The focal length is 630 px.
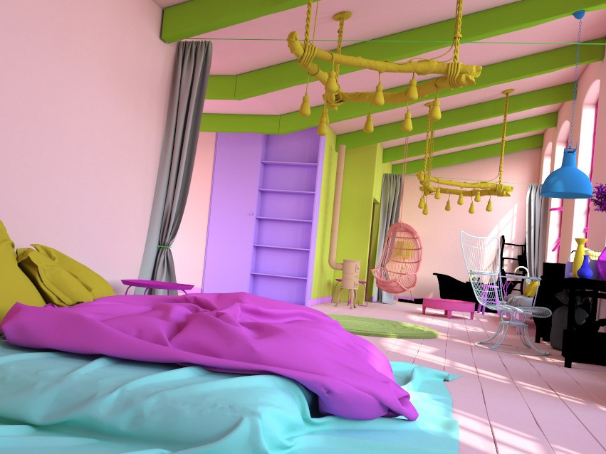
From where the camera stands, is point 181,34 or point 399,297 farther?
point 399,297

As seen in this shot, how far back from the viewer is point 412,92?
5.35 metres

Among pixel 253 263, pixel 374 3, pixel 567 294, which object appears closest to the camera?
pixel 374 3

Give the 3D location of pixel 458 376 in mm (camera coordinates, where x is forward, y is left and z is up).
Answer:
(4644, -1140, -1098)

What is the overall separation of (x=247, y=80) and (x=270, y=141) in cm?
312

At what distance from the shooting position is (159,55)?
230 inches

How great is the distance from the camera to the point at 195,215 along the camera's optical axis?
10.8m

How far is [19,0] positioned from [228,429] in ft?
10.4

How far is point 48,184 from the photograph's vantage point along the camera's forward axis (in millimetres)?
4355

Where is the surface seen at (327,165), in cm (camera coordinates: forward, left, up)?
(1099, -42, 106)

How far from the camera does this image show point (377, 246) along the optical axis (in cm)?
1373

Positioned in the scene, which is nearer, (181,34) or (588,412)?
(588,412)

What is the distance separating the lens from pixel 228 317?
2.91 m

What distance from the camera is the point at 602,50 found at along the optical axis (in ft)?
28.7

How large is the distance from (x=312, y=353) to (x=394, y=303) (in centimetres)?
1067

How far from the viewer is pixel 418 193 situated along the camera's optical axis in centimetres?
1537

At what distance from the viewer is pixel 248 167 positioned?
1062cm

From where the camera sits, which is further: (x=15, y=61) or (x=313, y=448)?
(x=15, y=61)

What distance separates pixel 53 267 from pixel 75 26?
1.97 metres

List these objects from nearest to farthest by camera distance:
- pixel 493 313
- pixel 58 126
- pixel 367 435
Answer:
pixel 367 435
pixel 58 126
pixel 493 313

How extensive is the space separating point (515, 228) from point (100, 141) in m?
11.8

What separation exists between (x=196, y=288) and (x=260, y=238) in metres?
1.38

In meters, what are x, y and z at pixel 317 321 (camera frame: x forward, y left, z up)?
(3.71, -0.09, -0.56)
